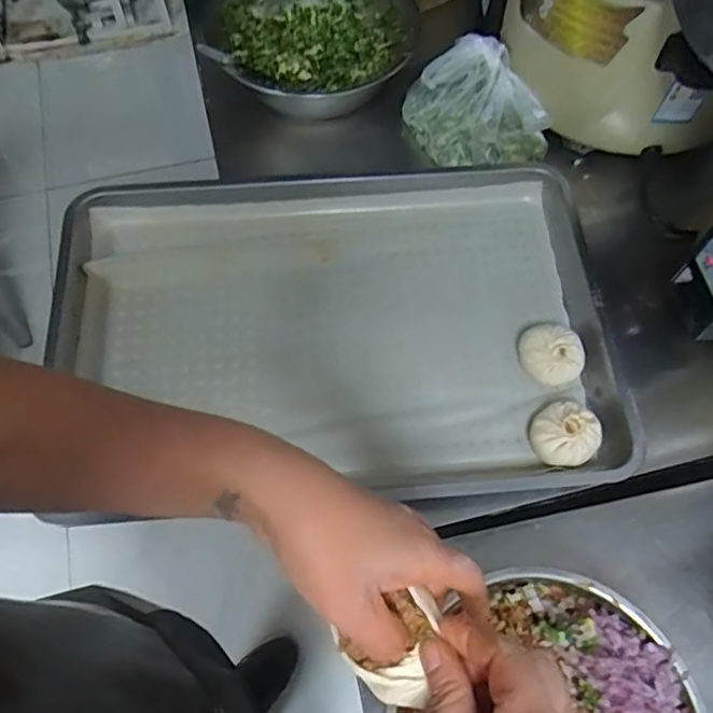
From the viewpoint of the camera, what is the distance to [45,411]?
11.98 inches

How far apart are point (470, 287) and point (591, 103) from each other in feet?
0.966

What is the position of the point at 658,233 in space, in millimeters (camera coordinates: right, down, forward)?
(387, -158, 787)

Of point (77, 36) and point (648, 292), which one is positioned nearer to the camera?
point (648, 292)

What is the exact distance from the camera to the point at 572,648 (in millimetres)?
484

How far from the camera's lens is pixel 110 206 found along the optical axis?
2.393ft

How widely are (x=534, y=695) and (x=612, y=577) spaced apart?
1.219ft

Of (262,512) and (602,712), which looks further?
(602,712)

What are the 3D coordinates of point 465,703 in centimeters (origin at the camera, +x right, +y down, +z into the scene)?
(5.1, 16.3, 28.8)

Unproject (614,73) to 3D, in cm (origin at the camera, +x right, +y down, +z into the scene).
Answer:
(31.6, -34.6, 75.3)

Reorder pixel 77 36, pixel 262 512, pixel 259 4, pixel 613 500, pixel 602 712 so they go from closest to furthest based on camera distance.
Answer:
1. pixel 262 512
2. pixel 602 712
3. pixel 613 500
4. pixel 259 4
5. pixel 77 36

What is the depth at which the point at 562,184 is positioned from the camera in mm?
756

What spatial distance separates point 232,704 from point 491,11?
0.800 metres

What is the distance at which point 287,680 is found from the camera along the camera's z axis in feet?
3.917

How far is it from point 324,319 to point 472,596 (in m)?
0.412

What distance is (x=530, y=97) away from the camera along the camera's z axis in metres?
0.789

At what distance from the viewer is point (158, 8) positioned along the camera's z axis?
2.004 meters

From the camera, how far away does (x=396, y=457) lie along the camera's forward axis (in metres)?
0.631

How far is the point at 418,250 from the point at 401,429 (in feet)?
0.772

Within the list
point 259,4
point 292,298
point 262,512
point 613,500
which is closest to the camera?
point 262,512

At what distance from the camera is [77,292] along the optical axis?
2.264 feet

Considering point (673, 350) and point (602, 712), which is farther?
point (673, 350)

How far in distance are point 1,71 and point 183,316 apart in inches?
70.52
